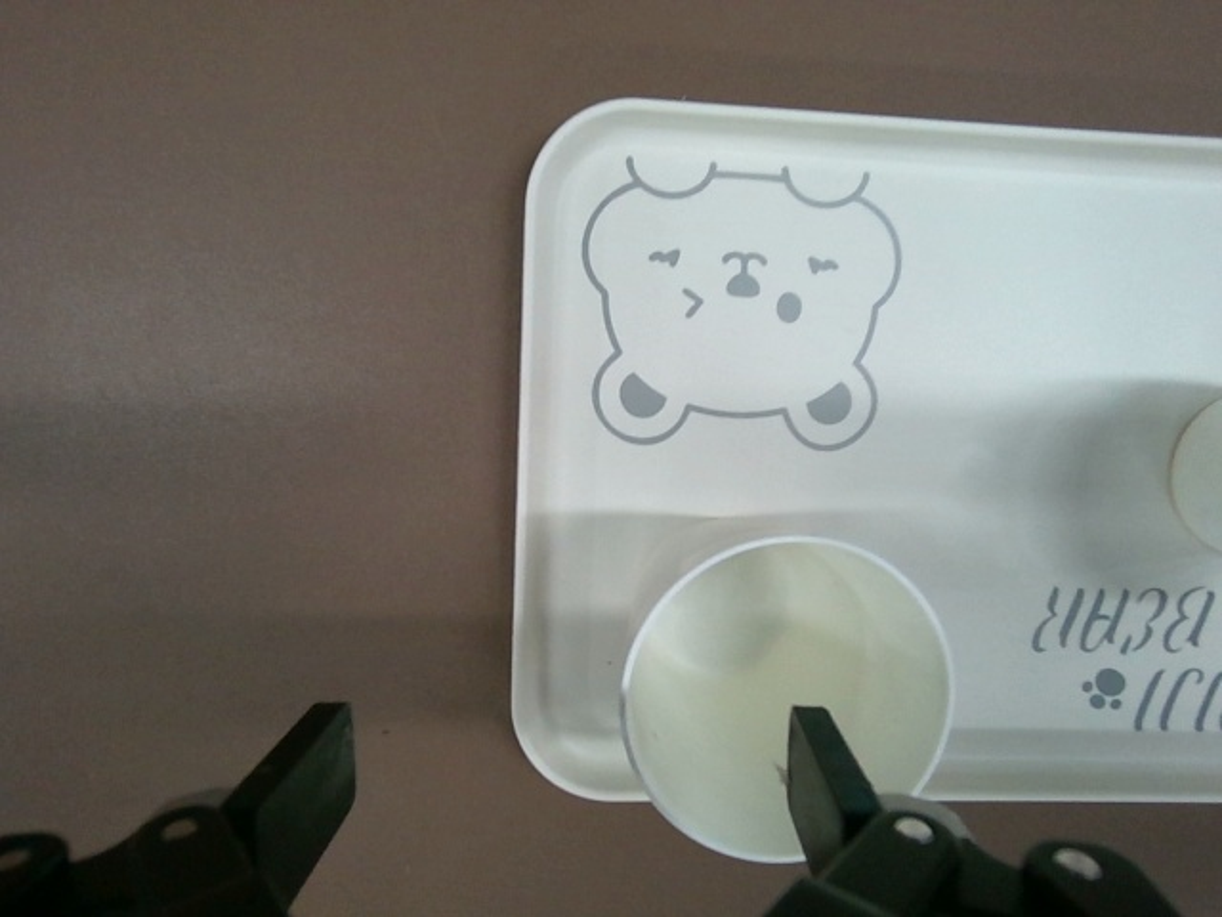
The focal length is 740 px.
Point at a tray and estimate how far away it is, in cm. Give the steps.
Pixel: (923, 342)
Opposite edges: (520, 449), (1171, 449)
Span in pixels = 1171 − 520 = 651 px
Actual span ≈ 22.2 cm
Distance = focal length × actual span / span in pixels = 740 × 22.2 / 651 = 25.2 cm
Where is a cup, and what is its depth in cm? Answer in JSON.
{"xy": [778, 621], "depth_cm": 24.9}
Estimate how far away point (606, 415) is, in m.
0.240
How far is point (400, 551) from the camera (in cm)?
24.3
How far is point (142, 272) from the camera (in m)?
0.230
